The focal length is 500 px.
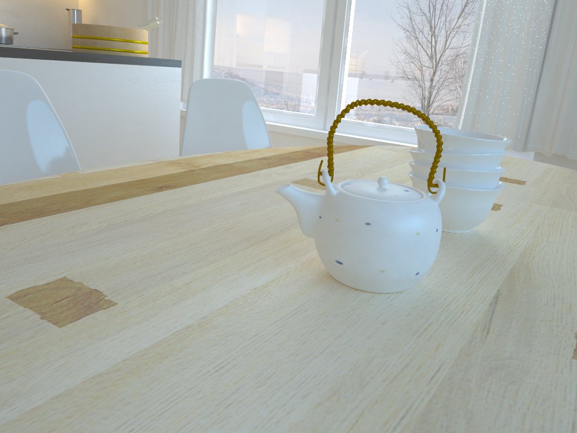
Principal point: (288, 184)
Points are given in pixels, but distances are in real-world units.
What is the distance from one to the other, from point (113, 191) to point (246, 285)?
1.41ft

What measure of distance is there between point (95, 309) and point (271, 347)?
0.17 m

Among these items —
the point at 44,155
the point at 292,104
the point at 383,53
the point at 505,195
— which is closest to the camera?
the point at 505,195

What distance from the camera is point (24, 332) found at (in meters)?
0.43

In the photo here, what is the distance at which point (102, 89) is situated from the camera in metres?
2.33

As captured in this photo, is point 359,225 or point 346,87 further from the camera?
point 346,87

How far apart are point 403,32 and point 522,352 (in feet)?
9.69

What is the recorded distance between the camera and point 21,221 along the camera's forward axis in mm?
692

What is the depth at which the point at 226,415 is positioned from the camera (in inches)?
13.7

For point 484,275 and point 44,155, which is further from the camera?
point 44,155

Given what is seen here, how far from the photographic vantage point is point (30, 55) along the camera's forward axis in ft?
6.62

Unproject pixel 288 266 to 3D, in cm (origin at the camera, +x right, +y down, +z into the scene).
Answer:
(0, 10, 61)

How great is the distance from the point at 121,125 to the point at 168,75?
15.4 inches

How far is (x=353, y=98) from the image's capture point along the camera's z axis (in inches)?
134

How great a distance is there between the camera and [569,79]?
252 cm

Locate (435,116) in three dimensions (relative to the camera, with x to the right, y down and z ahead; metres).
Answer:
(0.92, -0.43, 3.12)

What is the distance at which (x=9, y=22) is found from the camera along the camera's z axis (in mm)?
4207

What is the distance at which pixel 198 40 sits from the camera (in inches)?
151

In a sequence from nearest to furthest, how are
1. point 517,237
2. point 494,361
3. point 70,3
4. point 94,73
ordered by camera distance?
point 494,361
point 517,237
point 94,73
point 70,3

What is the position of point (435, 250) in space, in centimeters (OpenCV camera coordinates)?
(16, 7, 55)

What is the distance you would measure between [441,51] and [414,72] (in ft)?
0.67

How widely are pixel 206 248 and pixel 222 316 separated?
18cm

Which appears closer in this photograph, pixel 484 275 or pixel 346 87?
pixel 484 275
